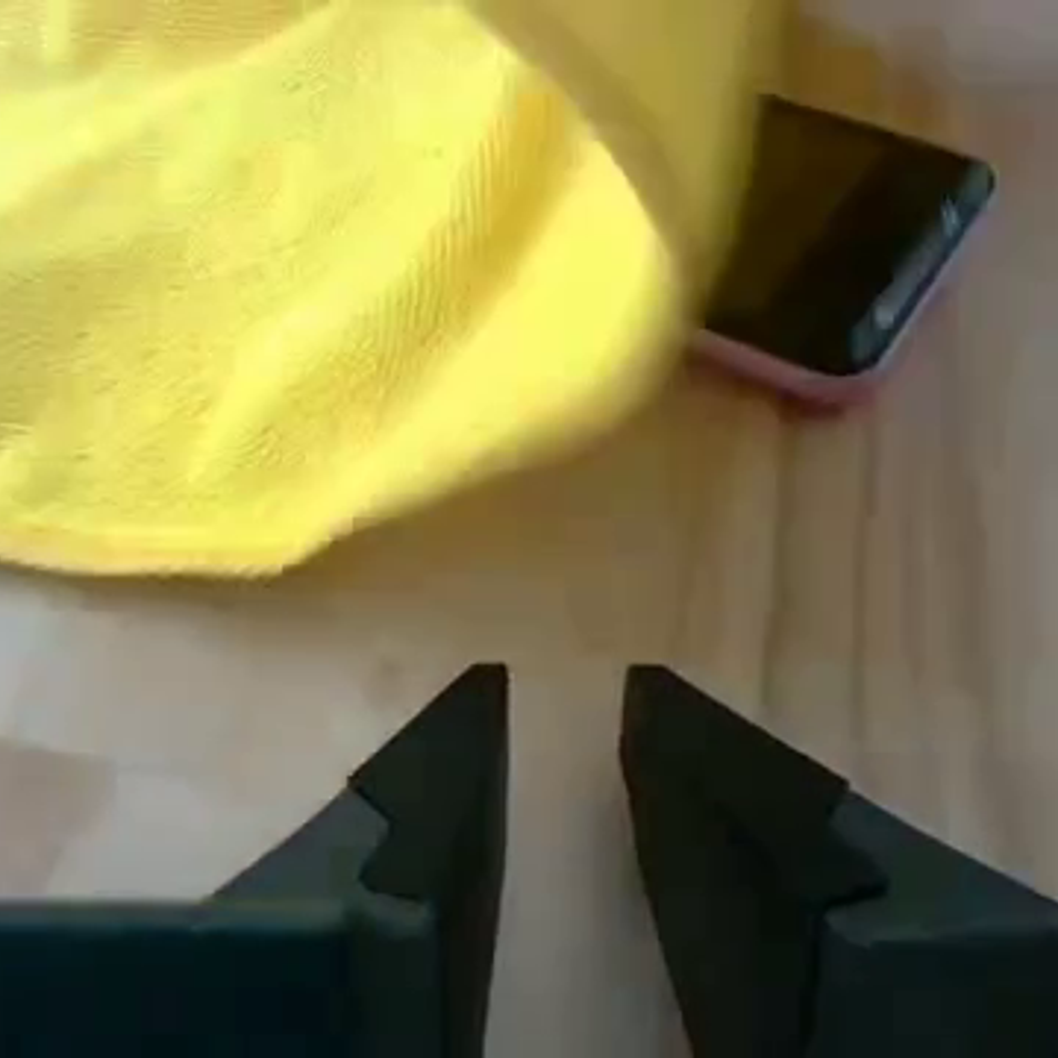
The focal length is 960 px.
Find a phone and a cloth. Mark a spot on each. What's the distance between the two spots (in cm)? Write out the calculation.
Phone: at (844, 239), depth ≈ 18.7 cm
Cloth: at (119, 295), depth ≈ 16.5 cm
Difference in the image plane ≈ 13.6 cm
Depth difference = 18.7 − 16.5 = 2.2 cm
Total distance = √(difference in the image plane² + depth difference²) = √(13.6² + 2.2²) = 13.8 cm
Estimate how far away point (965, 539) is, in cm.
15.3
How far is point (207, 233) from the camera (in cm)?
17.0
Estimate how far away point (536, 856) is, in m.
0.121
